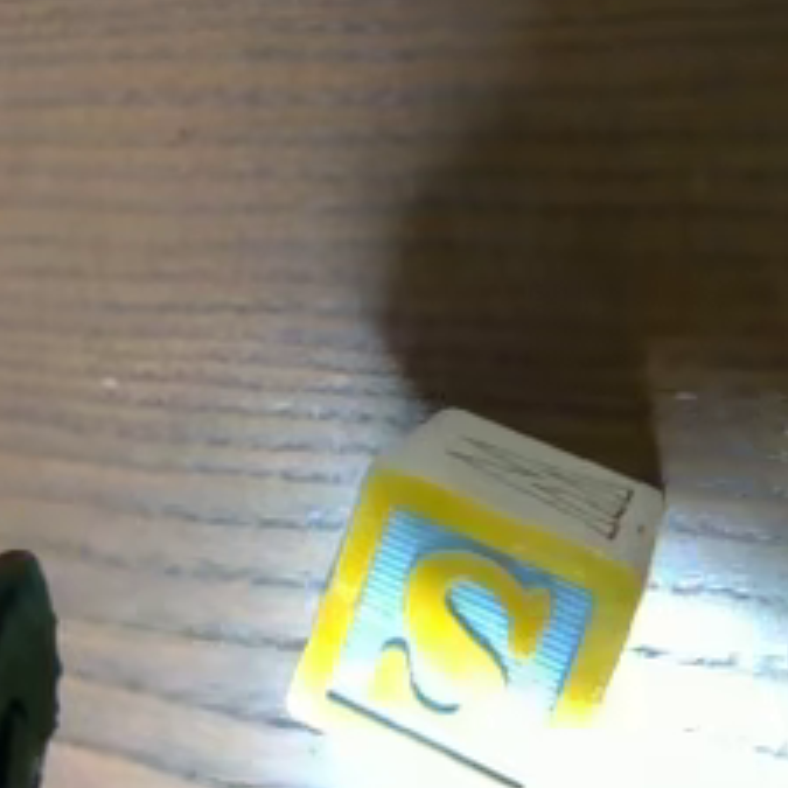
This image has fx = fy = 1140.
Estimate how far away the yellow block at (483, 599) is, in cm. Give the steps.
Real span ≈ 2.9 cm
Endpoints: (345, 548), (621, 650)
Apparent span = √((621 − 345)² + (650 − 548)²) = 294 px
Depth = focal length × real span ÷ apparent span = 1140 × 2.9 ÷ 294 = 11.2 cm
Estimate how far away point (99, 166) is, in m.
0.16
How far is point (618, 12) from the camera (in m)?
0.14
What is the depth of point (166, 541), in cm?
15.7
